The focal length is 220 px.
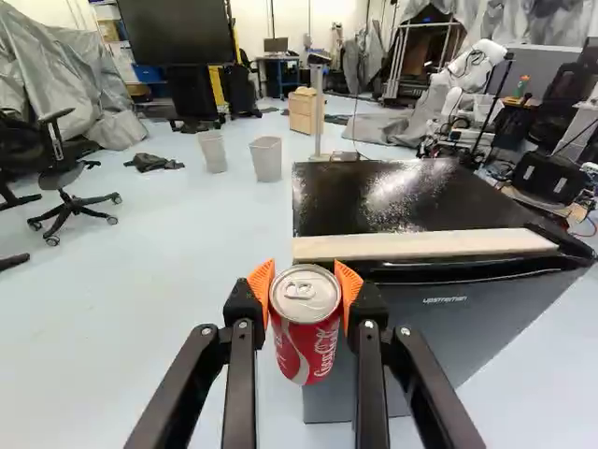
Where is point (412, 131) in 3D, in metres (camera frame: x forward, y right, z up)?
(2.953, 1.393, 1.375)

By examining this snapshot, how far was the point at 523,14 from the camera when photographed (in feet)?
8.024

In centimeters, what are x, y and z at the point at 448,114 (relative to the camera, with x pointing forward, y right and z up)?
(213.2, 136.3, 116.1)

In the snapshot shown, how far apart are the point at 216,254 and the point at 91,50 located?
10.939 feet

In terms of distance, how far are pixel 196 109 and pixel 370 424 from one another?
4.831 metres

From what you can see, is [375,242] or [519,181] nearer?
[375,242]

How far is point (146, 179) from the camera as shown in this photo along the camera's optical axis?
2430 millimetres

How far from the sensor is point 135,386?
0.880 meters

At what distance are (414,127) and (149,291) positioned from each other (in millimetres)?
3317

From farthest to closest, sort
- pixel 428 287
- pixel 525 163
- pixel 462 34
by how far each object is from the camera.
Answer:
pixel 462 34 → pixel 525 163 → pixel 428 287

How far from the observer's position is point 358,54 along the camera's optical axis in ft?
22.287

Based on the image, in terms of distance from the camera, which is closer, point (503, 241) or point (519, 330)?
point (503, 241)

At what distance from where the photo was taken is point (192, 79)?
11.677 ft

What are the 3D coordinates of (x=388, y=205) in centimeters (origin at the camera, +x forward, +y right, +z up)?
(46.9, 16.9, 6.2)

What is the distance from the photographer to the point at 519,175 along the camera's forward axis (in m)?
1.335

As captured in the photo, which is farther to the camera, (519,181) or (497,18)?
(497,18)

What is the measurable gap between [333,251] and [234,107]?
17.206ft

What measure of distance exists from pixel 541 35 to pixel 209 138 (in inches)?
171.99

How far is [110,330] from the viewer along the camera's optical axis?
1.069 meters

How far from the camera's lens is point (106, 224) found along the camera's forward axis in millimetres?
1778

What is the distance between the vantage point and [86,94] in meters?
2.765

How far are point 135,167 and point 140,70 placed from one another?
9.448ft

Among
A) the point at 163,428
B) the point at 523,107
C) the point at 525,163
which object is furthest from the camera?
the point at 523,107
